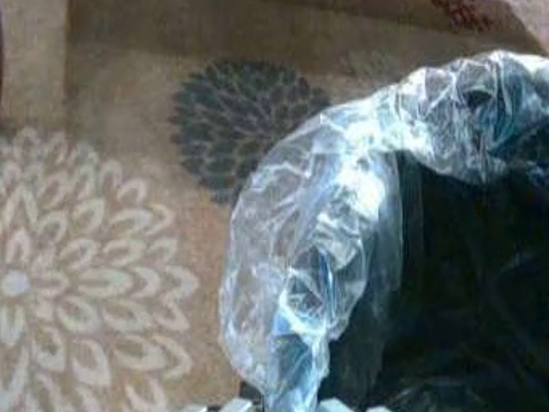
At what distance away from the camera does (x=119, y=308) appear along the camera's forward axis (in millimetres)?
641

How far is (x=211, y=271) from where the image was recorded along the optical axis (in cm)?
71.6

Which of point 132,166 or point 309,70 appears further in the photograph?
point 309,70

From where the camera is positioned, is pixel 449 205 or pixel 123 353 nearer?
pixel 449 205

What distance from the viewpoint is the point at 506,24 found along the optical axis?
1.543 m

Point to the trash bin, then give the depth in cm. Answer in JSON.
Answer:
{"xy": [533, 311], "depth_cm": 24.6}

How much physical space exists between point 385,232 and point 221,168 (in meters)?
0.666

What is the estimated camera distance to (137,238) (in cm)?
70.9

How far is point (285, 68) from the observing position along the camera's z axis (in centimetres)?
106.4

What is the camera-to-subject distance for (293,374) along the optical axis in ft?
0.505

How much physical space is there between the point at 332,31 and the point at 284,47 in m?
0.158

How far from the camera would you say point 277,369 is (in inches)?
6.12

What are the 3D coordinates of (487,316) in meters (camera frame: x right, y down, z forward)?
(0.101, 0.039, 0.253)

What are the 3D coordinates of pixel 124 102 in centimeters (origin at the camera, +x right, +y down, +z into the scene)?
(-25.0, -13.0, 85.9)

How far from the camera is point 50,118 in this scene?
78.5 cm

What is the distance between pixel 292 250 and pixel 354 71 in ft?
3.303

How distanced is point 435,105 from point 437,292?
0.230 feet

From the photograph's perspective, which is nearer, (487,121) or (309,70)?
(487,121)
